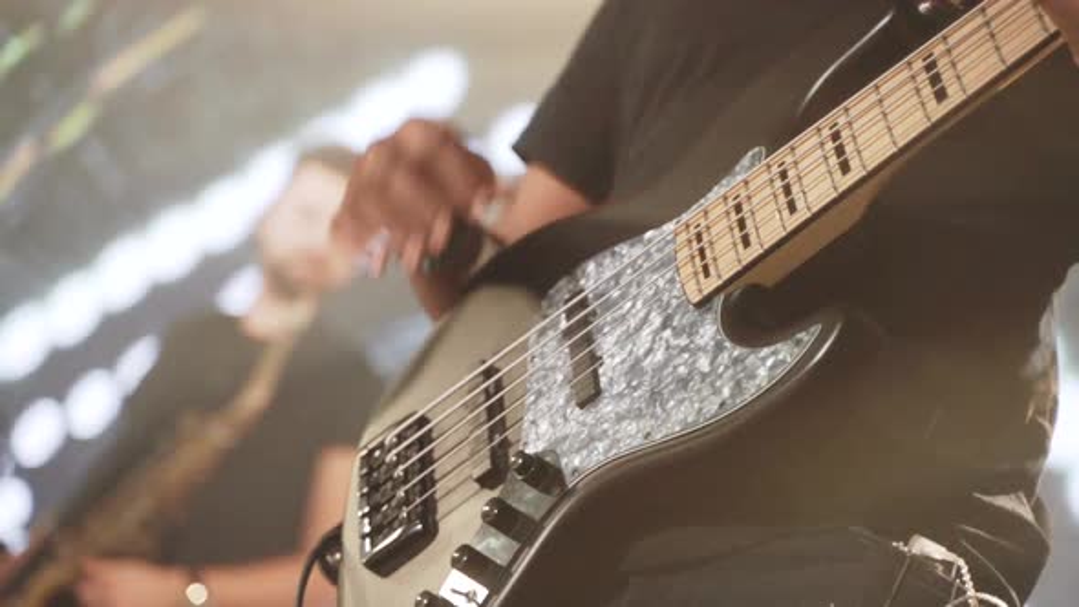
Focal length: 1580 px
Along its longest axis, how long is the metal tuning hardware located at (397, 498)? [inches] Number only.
4.2
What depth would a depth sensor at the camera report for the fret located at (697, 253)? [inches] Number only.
39.5
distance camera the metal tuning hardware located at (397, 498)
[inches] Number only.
43.2
